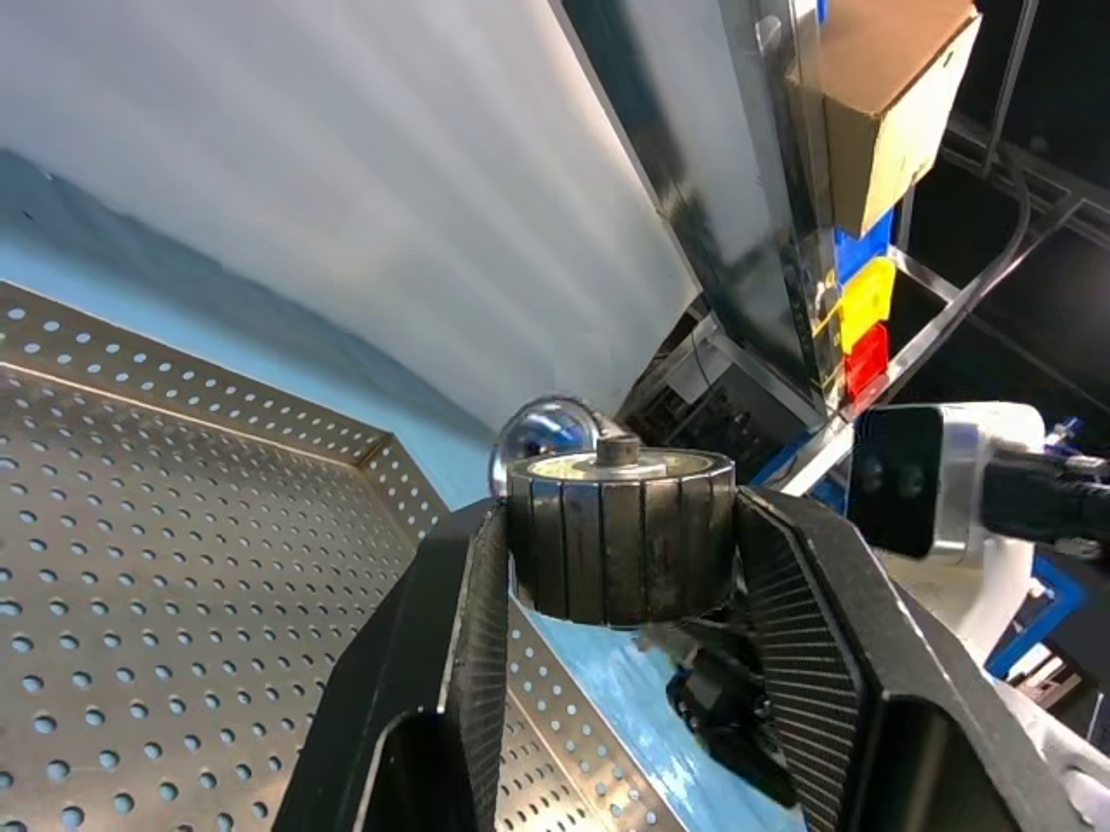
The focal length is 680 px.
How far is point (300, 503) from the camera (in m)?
0.406
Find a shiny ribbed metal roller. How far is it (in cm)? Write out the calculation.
Location: (621, 524)
Opposite edges: (510, 531), (731, 531)
Apparent size = 731 - 510 = 221 px
True size ≈ 3.2 cm
Distance = focal length · true size / apparent size = 680 · 3.2 / 221 = 9.8 cm
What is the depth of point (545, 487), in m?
0.095
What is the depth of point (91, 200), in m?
0.501
